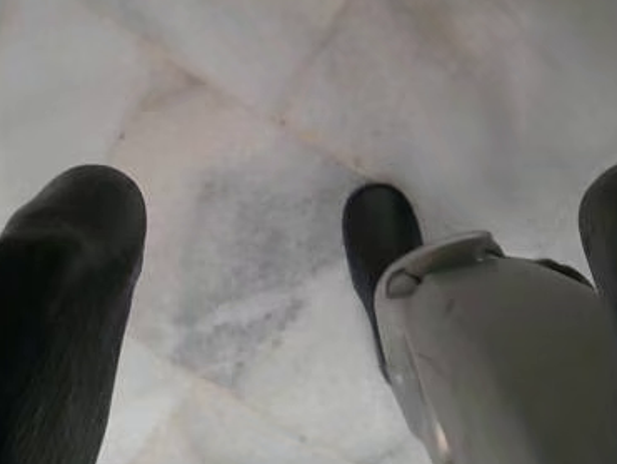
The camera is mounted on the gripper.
As far as I can tell, the surface at x=317, y=100 is 0.589 metres from the camera.
The camera sees the surface at x=391, y=394 at a depth of 0.632 metres.
The camera sees the surface at x=331, y=259 at a depth of 0.613 metres.
